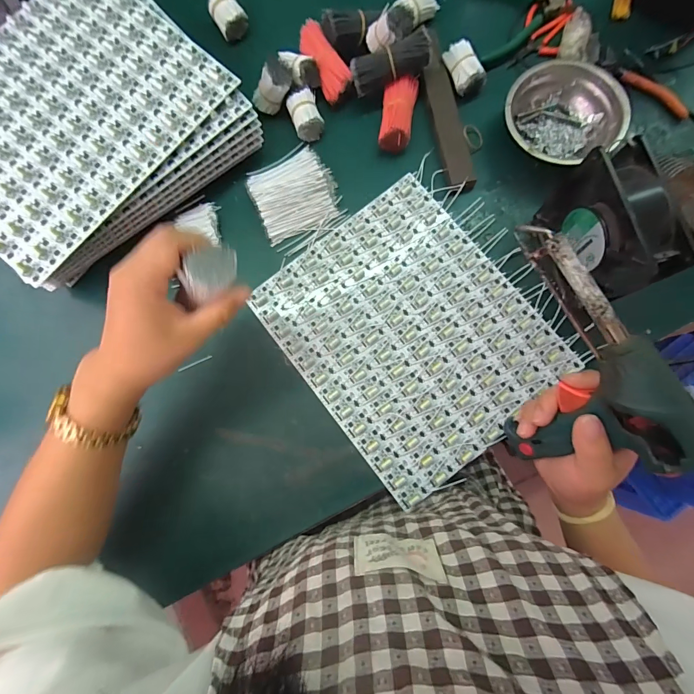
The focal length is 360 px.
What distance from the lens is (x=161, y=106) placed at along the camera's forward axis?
364mm

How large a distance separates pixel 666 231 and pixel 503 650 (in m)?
0.326

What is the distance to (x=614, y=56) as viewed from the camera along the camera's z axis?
438mm

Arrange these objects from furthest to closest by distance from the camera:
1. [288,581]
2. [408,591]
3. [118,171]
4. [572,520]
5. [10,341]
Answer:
1. [10,341]
2. [118,171]
3. [572,520]
4. [288,581]
5. [408,591]

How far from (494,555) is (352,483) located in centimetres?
16.7

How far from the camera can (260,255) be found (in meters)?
0.416

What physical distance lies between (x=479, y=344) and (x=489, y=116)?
0.293 metres

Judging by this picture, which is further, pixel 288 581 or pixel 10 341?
pixel 10 341

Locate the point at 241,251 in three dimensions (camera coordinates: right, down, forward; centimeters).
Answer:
(-12.4, -11.2, 41.8)

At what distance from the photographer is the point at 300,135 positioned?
427 millimetres

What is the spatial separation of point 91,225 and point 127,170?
0.065m

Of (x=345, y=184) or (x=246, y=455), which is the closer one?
(x=246, y=455)

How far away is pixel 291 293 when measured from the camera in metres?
0.403

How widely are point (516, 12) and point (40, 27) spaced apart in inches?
22.04

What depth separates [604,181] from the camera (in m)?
0.303

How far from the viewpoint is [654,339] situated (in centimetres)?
39.1

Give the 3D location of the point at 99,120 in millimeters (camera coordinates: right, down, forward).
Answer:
(-251, -230, 361)

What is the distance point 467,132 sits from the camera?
0.433 metres

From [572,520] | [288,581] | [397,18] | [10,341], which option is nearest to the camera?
[288,581]

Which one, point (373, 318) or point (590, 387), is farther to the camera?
point (373, 318)

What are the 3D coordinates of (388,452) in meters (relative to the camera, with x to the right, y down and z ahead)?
(0.043, 0.111, 0.375)

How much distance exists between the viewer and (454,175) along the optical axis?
408 millimetres

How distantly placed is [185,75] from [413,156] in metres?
0.261
